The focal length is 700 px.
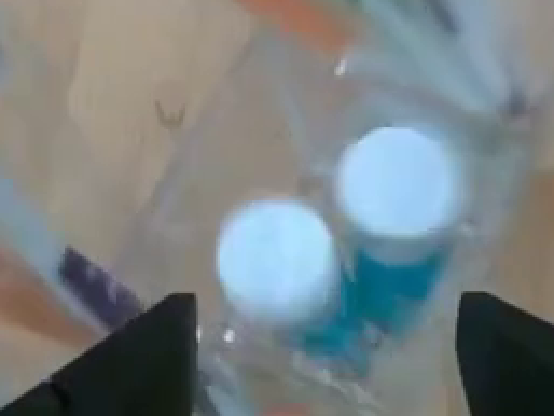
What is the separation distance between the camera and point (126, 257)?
0.23 m

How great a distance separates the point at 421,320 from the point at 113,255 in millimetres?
103

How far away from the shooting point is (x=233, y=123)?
0.791 ft

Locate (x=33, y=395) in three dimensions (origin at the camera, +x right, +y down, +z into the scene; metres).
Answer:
(-0.025, 0.019, 0.072)

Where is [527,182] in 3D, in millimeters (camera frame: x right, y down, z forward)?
(77, -8, 217)

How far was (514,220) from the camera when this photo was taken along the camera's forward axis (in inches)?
8.42

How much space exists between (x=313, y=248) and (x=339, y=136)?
111 millimetres

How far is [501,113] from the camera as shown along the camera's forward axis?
22.4cm

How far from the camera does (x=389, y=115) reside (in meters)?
0.23

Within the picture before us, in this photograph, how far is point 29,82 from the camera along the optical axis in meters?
0.26

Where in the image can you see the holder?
(374,261)

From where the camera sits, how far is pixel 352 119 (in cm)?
23.3

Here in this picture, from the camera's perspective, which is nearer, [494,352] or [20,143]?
[494,352]

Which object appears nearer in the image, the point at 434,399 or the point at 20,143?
the point at 434,399

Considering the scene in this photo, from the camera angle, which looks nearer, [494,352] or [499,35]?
[494,352]

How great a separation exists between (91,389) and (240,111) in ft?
0.58

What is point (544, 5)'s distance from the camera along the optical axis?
0.763ft
